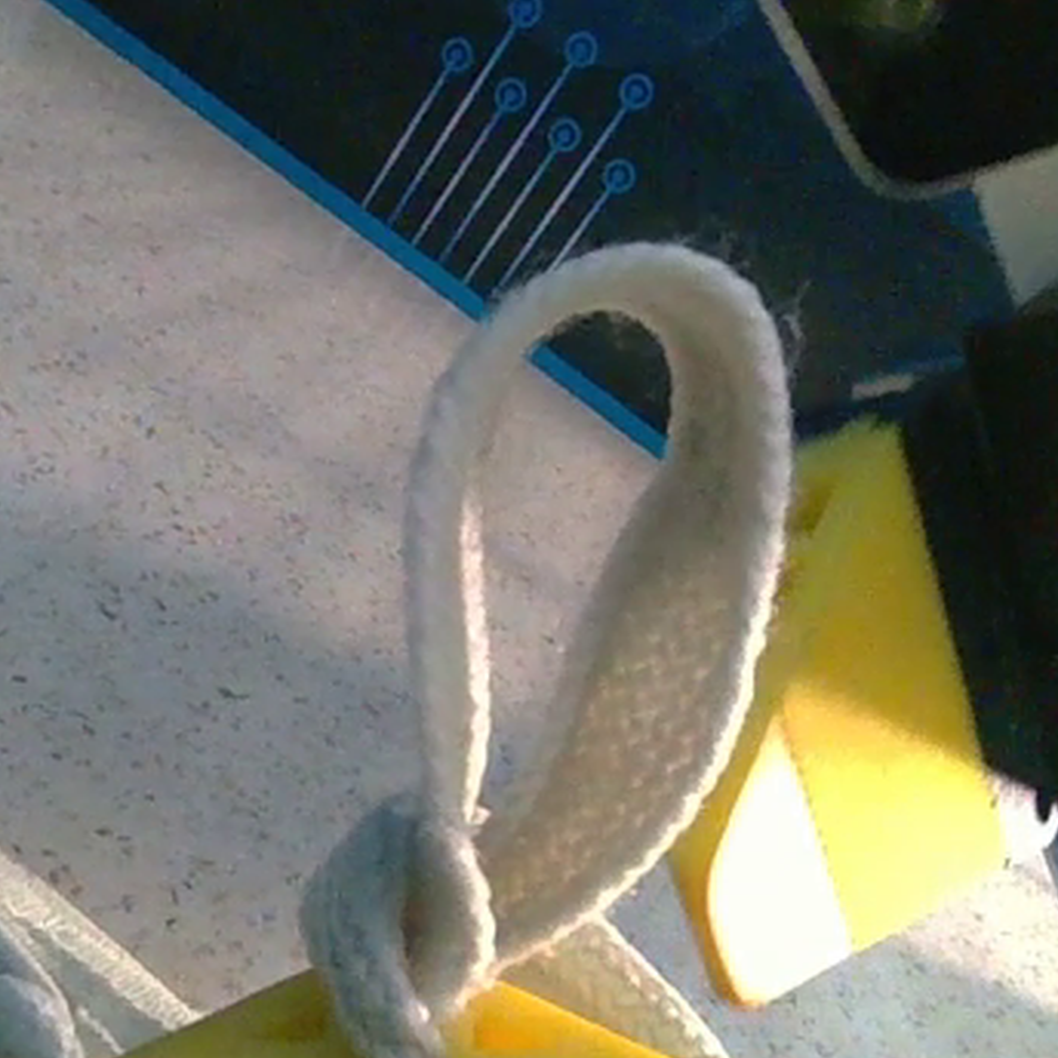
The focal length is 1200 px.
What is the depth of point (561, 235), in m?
0.667
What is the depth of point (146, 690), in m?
0.250
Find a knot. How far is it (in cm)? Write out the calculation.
Position in the image: (395, 905)
Opposite edges: (326, 985), (491, 910)
Size in the image = √((491 - 326)² + (985 - 910)²) = 181 px
Physical size ≈ 1.1 cm
Distance = focal length · physical size / size in the image = 1200 · 1.1 / 181 = 7.3 cm
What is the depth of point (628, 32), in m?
0.623
